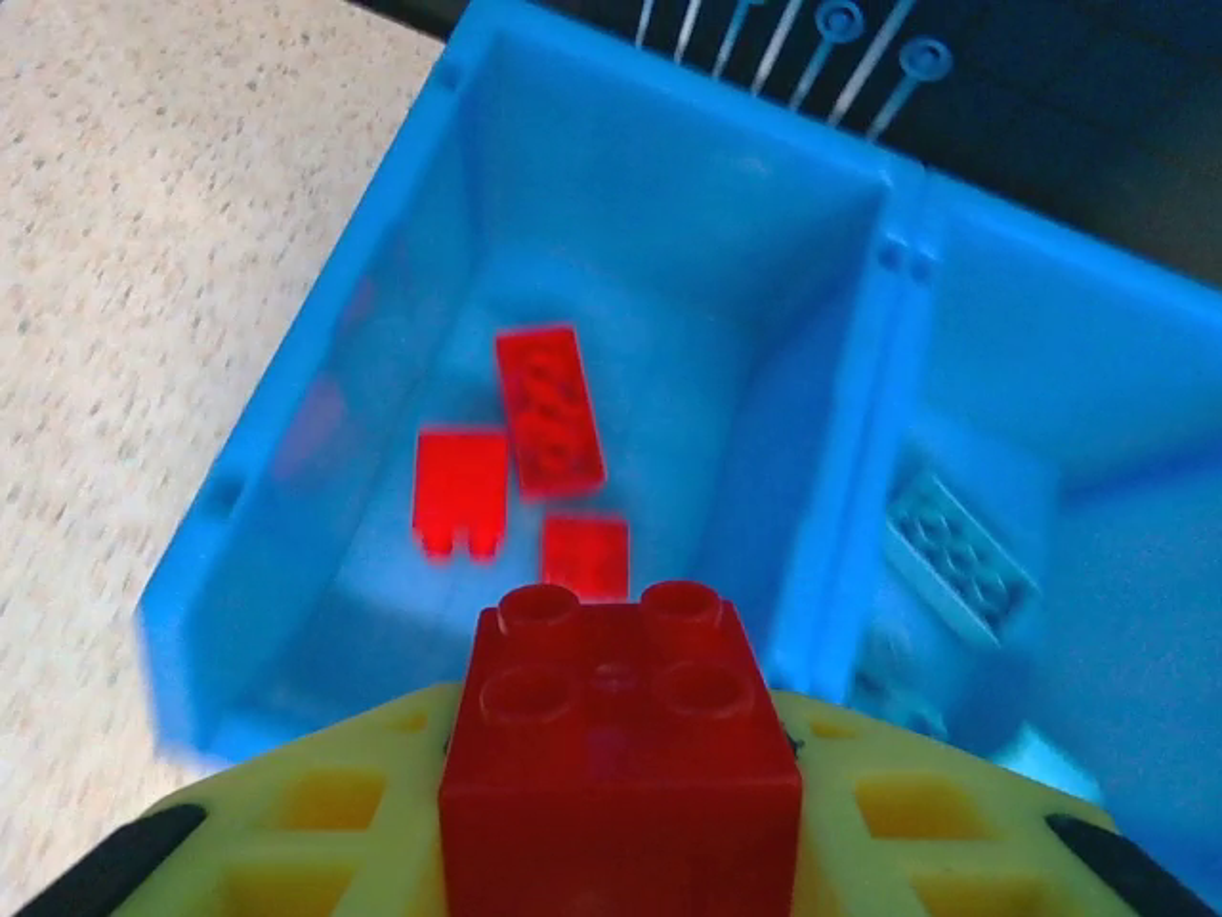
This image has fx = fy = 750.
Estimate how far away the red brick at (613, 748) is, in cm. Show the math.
True size ≈ 3.0 cm
Edge pixels: (449, 748), (791, 748)
Size in the image = 791 - 449 = 342 px
Depth = focal length × true size / size in the image = 750 × 3.0 / 342 = 6.6 cm
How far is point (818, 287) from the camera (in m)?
0.265
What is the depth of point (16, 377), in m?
0.279
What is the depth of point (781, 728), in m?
0.065
